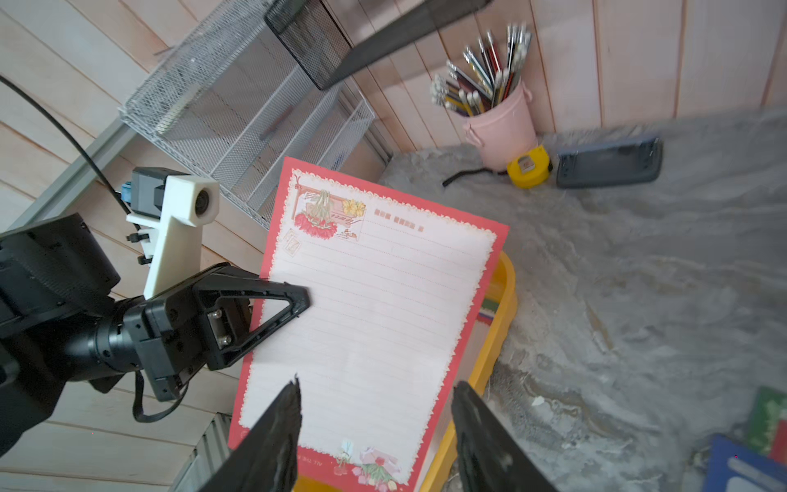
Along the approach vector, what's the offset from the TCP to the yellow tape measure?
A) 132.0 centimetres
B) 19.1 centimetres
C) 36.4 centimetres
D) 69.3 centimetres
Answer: C
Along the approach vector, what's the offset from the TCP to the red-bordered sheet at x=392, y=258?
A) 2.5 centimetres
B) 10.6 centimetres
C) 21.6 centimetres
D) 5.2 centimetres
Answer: B
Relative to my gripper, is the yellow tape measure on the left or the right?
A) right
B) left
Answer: A
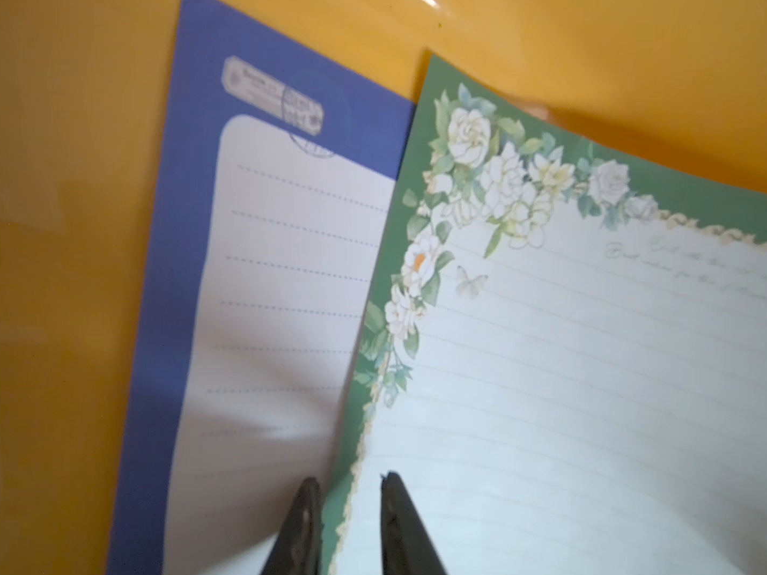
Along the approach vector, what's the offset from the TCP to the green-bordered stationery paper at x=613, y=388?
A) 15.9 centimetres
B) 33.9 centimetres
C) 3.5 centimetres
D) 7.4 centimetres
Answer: C
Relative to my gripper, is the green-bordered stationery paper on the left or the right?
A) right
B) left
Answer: A
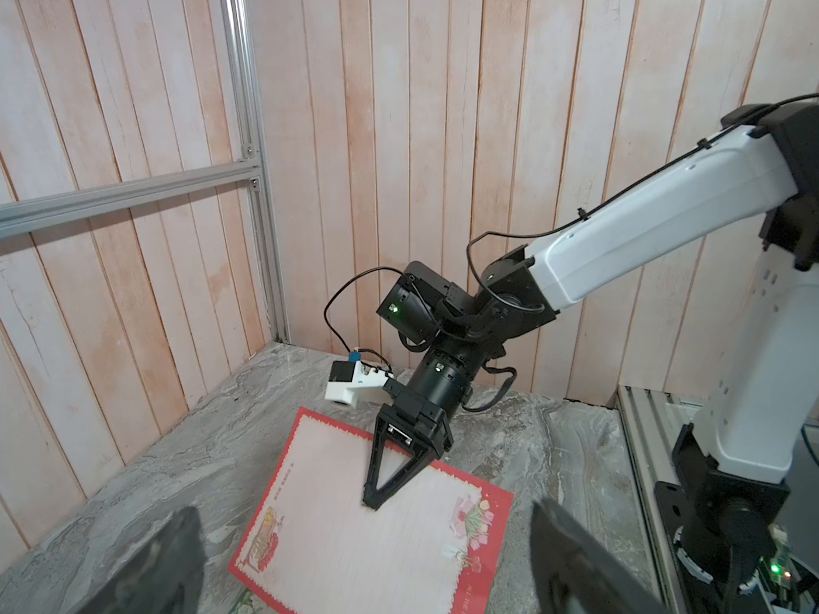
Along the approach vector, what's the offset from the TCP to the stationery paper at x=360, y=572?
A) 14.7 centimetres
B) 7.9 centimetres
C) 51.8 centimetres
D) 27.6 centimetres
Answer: A
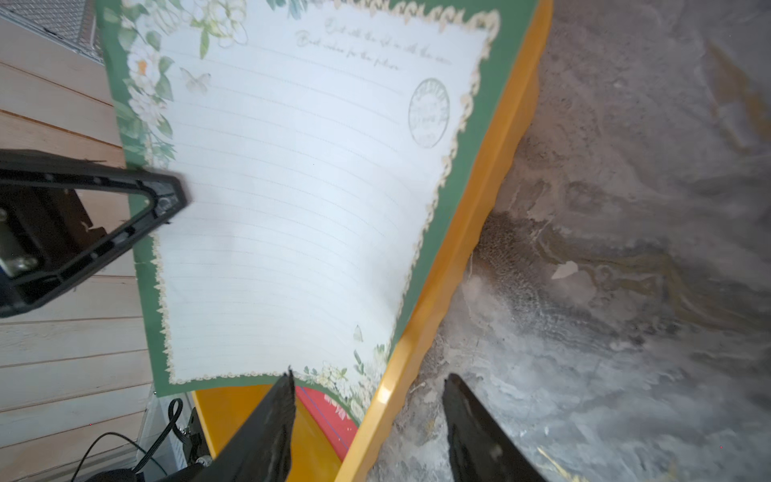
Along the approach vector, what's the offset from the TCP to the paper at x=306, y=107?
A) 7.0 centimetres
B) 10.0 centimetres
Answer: A
